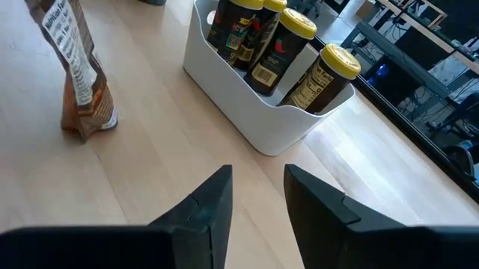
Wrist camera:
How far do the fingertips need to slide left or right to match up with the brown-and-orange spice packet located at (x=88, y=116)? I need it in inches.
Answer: About 5.0 in left.
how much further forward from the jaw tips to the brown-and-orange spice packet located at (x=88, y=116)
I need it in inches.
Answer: About 3.4 in, forward only.
